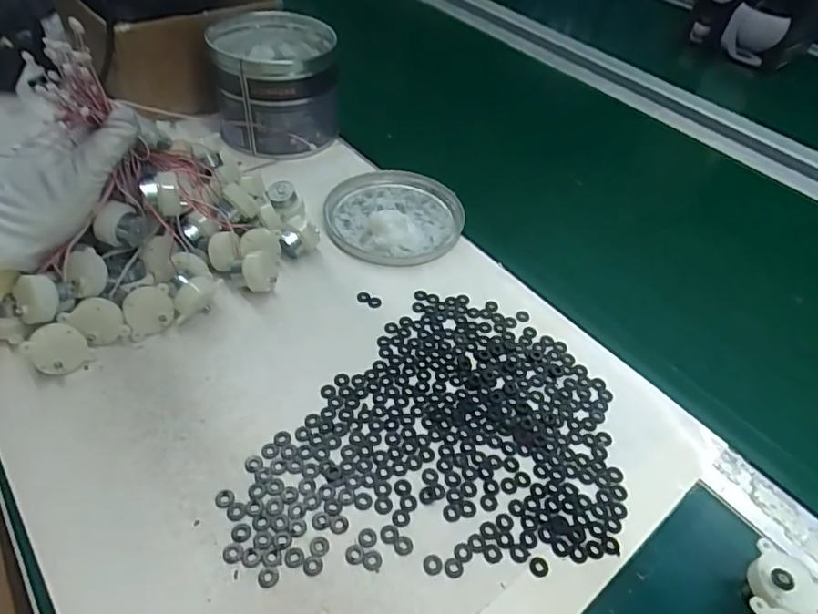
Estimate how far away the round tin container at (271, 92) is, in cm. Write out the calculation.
Edges: (271, 10), (271, 156)
True size ≈ 15.9 cm
Size in pixels = 156 - 10 = 146 px
Focal length ≈ 540 px
Depth = focal length · true size / size in pixels = 540 · 15.9 / 146 = 58.8 cm
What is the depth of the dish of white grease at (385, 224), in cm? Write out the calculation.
Edges: (323, 218), (465, 218)
True size ≈ 13.7 cm
Size in pixels = 465 - 323 = 142 px
Depth = focal length · true size / size in pixels = 540 · 13.7 / 142 = 52.1 cm
